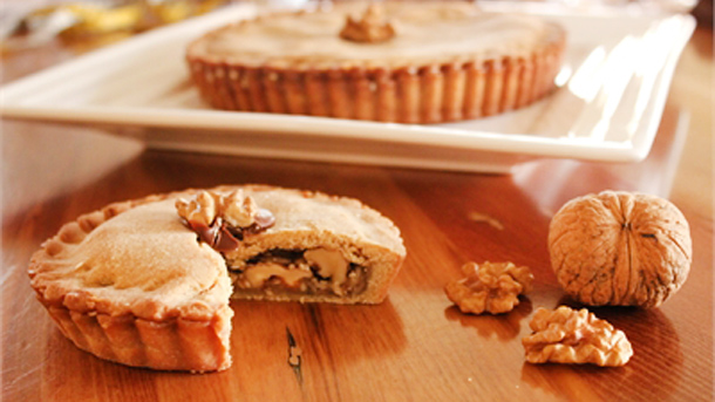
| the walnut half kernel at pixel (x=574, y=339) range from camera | 270mm |
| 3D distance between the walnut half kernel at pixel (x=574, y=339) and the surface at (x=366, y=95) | 166mm |
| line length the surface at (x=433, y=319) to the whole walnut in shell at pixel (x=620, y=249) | 54mm |
